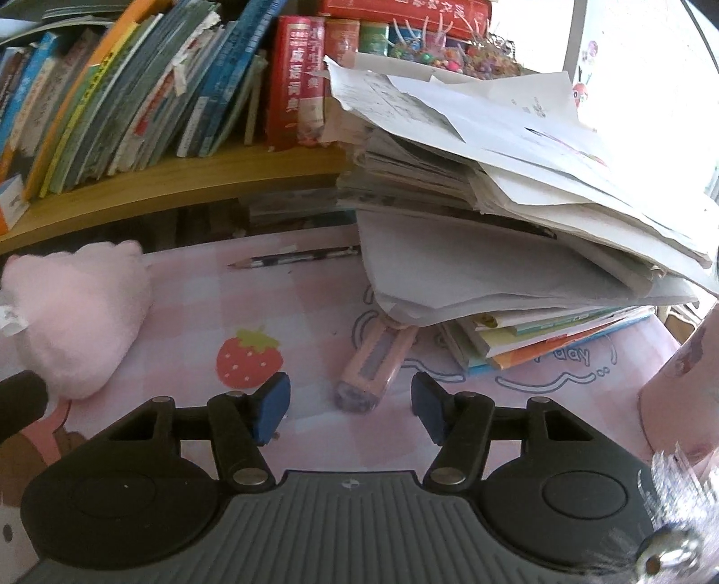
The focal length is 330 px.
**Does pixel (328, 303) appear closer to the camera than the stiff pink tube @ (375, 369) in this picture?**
No.

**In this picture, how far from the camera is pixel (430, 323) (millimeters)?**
Roughly 150 mm from the viewpoint.

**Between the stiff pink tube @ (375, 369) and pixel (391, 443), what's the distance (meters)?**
About 0.039 m, straight-line.

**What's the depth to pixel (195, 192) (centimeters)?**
Its depth is about 25.2 cm.

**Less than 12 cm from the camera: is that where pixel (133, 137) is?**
No.

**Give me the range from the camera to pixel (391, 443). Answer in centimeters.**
It's 15.3 cm away.

